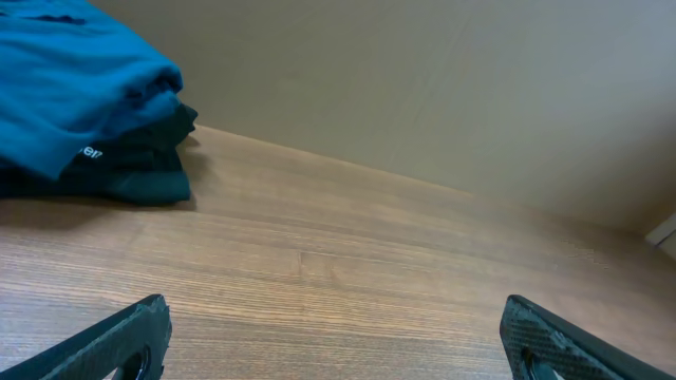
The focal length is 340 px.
What distance separates the surface at (75,99) from the plain beige wall at (424,84)?
[A] 87.9cm
[B] 49.4cm
B

What distance separates the surface at (135,67) from the surface at (658,195)?
[A] 110.3cm
[B] 53.0cm
A

What distance separates the surface at (513,215) from the surface at (559,153)?
[A] 8.5cm
[B] 16.5cm
B

What distance separates the surface at (351,312) from the surface at (130,356)?
[A] 28.2cm
[B] 18.9cm
[C] 42.0cm
A

How far from the camera would you say the surface at (75,99) is?
[A] 47.2cm
[B] 30.6cm
B

